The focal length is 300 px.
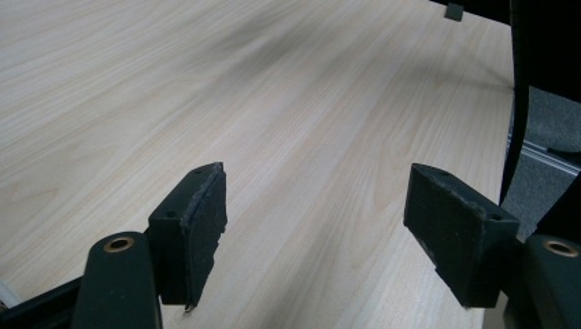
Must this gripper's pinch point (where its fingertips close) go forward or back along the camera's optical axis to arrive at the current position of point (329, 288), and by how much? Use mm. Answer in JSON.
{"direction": "forward", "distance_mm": 40}

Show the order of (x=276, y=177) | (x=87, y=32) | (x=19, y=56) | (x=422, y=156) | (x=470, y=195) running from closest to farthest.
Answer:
(x=470, y=195), (x=276, y=177), (x=422, y=156), (x=19, y=56), (x=87, y=32)

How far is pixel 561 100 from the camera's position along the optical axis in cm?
138.0

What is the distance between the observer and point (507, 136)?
0.793ft

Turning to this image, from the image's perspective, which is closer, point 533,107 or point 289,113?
point 289,113

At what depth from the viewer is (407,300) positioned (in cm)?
15.3

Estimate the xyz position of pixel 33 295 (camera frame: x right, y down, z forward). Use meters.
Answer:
(-0.121, 0.061, 0.139)

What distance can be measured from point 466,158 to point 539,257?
0.182 metres

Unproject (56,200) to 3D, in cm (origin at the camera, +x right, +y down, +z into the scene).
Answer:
(-13.5, 2.1, 17.0)

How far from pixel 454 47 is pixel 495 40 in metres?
0.065

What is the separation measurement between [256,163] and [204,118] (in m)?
0.058

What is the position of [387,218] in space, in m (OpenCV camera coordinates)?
(0.059, 0.033, 0.183)

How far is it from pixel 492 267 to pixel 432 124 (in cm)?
19.4

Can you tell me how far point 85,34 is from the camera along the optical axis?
0.277 m

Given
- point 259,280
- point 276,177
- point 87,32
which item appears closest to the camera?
point 259,280

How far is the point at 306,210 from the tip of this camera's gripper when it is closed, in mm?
71

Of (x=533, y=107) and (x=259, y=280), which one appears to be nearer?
(x=259, y=280)

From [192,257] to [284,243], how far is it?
0.330ft

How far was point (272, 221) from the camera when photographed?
0.573 ft

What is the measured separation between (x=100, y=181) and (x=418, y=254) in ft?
0.637

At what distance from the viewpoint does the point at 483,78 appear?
29.2cm

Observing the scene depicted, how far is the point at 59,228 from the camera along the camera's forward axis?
0.526 feet

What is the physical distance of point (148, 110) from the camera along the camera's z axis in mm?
223

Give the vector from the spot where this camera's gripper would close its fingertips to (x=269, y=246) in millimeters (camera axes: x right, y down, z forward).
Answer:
(-21, 38, 52)

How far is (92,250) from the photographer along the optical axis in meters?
0.064

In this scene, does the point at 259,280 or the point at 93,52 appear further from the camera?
the point at 93,52

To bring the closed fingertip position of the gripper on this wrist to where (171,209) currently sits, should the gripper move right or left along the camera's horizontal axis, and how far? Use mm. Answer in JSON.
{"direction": "left", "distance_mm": 38}
